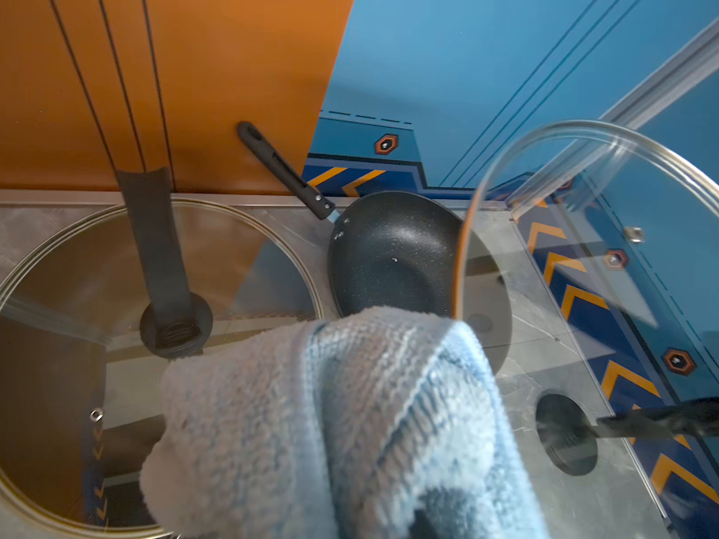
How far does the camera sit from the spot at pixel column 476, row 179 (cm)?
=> 70.7 cm
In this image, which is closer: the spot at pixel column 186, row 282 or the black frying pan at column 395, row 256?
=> The spot at pixel column 186, row 282
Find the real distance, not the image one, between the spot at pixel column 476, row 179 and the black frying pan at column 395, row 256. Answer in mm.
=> 299 mm
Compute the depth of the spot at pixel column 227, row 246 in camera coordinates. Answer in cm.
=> 38.4 cm
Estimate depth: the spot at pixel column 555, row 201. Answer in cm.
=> 76.2 cm
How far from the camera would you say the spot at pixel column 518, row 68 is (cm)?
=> 47.0 cm
